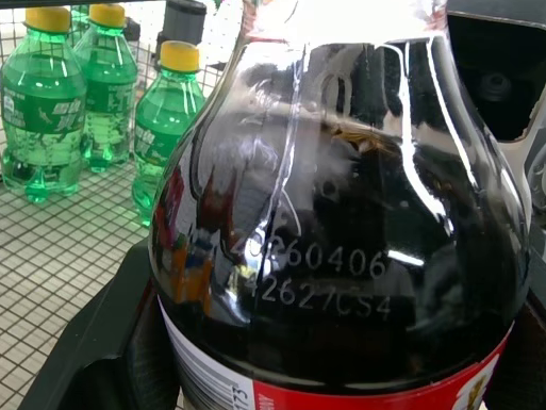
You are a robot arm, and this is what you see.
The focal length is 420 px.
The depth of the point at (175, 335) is 6 centimeters.
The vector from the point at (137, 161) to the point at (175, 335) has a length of 29 centimeters.
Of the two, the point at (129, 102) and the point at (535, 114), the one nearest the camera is the point at (535, 114).
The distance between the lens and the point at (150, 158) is 33 centimeters.
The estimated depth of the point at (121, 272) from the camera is 7 centimeters.
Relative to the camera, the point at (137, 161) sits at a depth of 34 centimeters.
